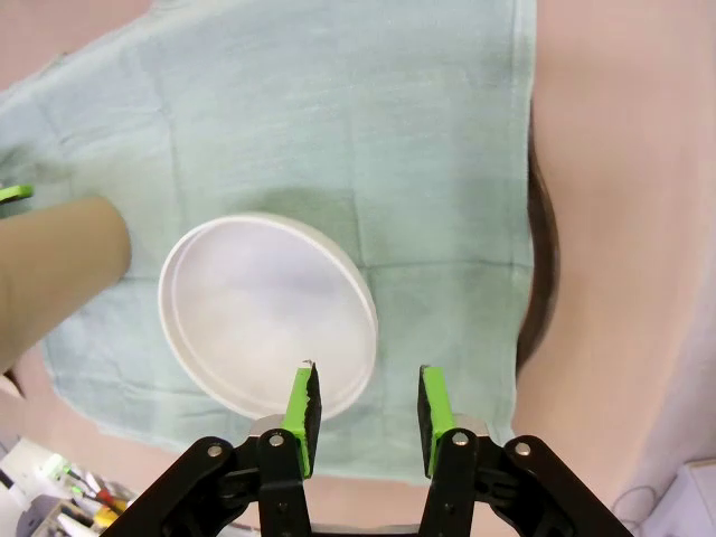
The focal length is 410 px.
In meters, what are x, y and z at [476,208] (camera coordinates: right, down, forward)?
(0.059, -0.034, 0.196)

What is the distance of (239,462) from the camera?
96 mm

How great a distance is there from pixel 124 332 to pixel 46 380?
0.672 ft

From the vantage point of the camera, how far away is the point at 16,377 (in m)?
0.38

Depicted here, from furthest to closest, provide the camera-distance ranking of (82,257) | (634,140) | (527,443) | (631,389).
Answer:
(631,389), (82,257), (634,140), (527,443)

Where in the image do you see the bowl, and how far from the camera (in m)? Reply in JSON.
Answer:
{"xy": [266, 312], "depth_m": 0.224}

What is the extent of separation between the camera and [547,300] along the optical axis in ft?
0.57

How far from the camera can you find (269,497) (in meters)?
0.08

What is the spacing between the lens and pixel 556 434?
0.25 metres

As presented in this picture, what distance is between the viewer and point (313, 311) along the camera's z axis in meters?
0.22

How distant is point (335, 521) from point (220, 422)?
5.97 inches

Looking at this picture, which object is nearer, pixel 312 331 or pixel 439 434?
pixel 439 434

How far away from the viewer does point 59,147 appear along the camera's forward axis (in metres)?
0.23

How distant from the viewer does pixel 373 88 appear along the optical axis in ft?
0.60

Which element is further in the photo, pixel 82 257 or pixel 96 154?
pixel 96 154

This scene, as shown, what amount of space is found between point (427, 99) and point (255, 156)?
0.313 ft

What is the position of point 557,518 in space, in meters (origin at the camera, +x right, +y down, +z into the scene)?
(0.045, 0.054, 0.073)

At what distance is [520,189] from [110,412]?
369mm
